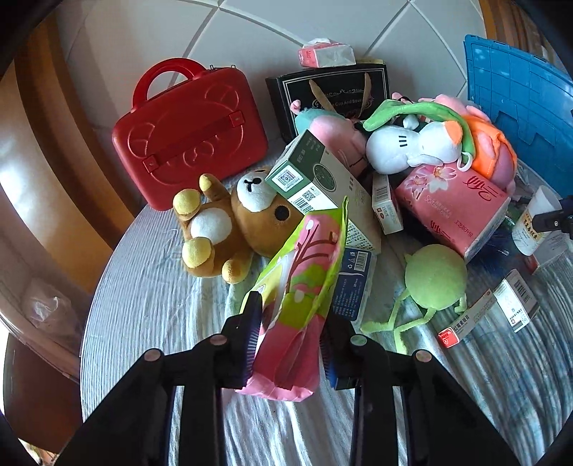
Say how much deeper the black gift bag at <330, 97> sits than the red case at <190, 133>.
Subtracting the depth of the red case at <190, 133> from that of the black gift bag at <330, 97> gives 2.1 inches.
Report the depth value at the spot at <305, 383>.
The spot at <305, 383> lies at roughly 3.1 inches from the camera.
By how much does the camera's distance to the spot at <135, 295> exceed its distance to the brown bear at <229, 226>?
The depth gap between the brown bear at <229, 226> and the farther spot at <135, 295> is 2.5 inches.
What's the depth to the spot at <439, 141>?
The spot at <439, 141> lies at roughly 6.5 inches from the camera.
